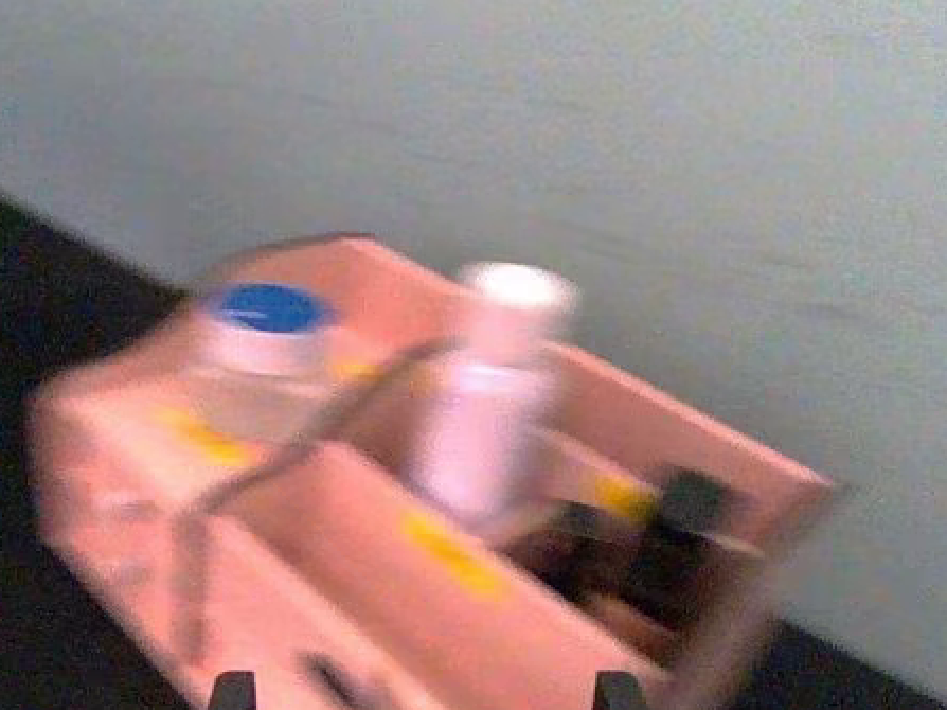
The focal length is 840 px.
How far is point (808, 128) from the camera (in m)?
0.373
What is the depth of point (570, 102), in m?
0.436
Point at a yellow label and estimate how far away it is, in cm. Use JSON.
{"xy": [426, 533], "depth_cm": 31.6}
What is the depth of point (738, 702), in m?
0.397
